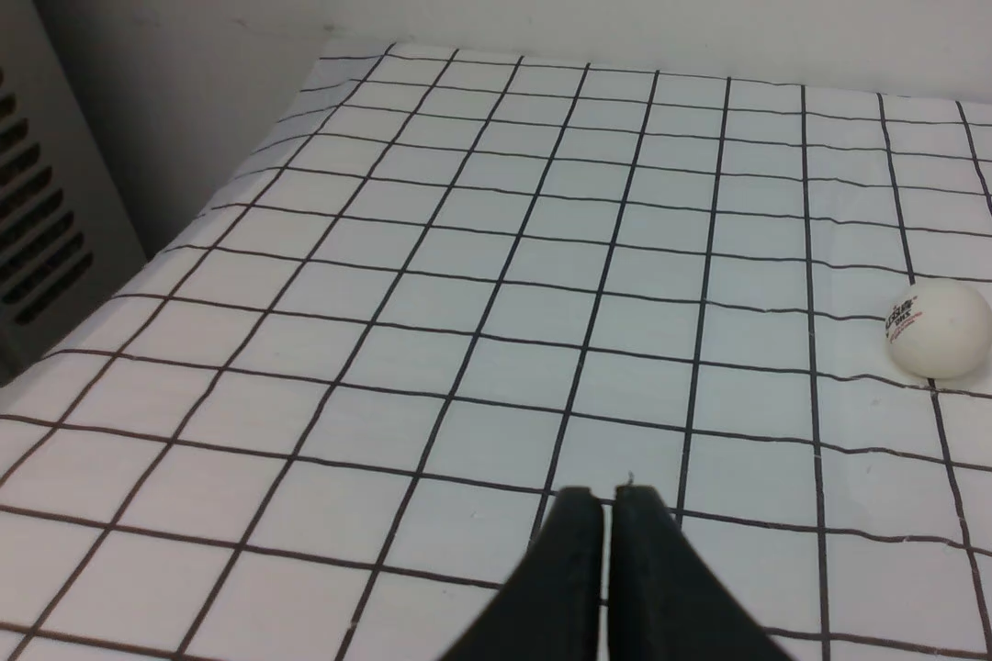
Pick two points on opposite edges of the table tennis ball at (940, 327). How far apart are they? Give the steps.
Actual span ≈ 3.9 cm
Edge pixels: (940, 279), (940, 377)
Span in pixels = 377 − 279 = 98 px
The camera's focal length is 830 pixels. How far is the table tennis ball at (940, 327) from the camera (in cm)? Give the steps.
Distance from the camera = focal length × actual span ÷ span in pixels = 830 × 3.9 ÷ 98 = 33.0 cm
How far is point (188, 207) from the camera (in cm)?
75.7
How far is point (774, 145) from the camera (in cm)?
48.4
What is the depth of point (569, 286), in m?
0.380
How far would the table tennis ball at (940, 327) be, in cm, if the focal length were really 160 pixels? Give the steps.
Distance from the camera = focal length × actual span ÷ span in pixels = 160 × 3.9 ÷ 98 = 6.4 cm
